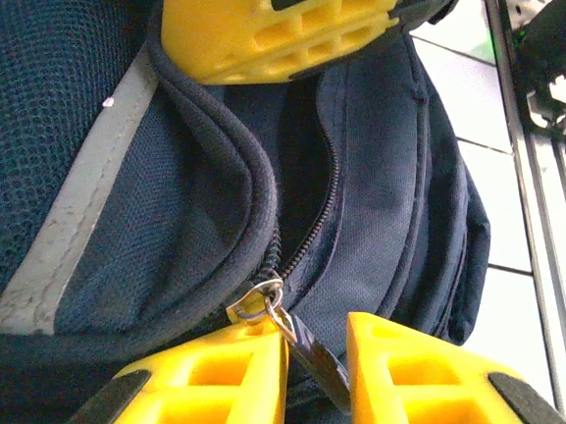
Pushed sideways the long way to the frame's border, which border does the backpack at 123,227 hit, left or right?

right

Turning the image 90 degrees clockwise, in which half would the backpack at 123,227 land, bottom or top?

top

